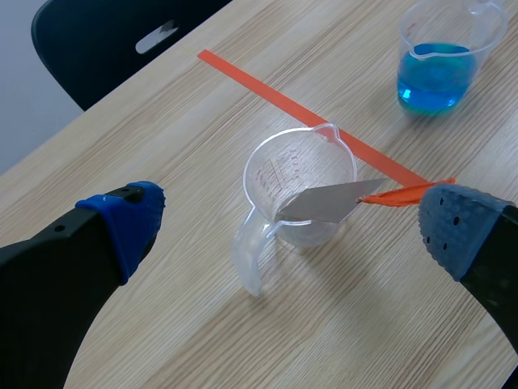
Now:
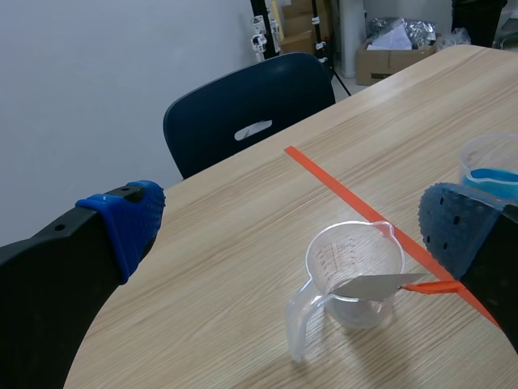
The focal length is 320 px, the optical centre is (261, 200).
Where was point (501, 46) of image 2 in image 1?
out of view
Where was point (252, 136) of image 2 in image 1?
[158, 46]
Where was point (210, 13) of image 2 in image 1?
out of view
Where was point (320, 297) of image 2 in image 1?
[267, 226]
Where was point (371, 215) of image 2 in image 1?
[308, 118]
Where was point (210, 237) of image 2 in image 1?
[129, 178]
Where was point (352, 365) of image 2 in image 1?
[312, 284]
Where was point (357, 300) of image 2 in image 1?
[309, 222]
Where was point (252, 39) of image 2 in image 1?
out of view
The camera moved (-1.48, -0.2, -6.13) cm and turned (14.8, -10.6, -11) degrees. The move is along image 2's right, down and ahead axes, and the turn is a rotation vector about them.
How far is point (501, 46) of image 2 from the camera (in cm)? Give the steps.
In image 1: out of view, so can't triangulate
Depth ≈ 244.7 cm
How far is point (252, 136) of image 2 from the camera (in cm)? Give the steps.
In image 1: (158, 46)
Lens distortion: small
Corrected for the turn = (158, 46) rotated by (-14.8, 10.6, 11) degrees = (246, 132)
Disparity in x = 246 − 252 = -6 px, too small to triangulate
Depth ≈ 84.5 cm
